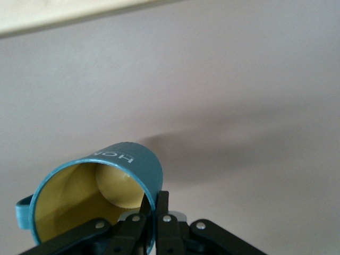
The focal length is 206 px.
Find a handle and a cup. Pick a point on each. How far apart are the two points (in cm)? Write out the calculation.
Handle: pixel (23, 213), depth: about 14.7 cm
Cup: pixel (101, 181), depth: about 21.7 cm
Difference in the image plane: about 3.3 cm
Depth difference = 21.7 - 14.7 = 7.0 cm
Total distance = sqrt(difference in the image plane^2 + depth difference^2) = sqrt(3.3^2 + 7.0^2) = 7.7 cm
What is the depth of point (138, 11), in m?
0.271
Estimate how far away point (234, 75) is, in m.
0.289
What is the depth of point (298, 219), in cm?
33.6
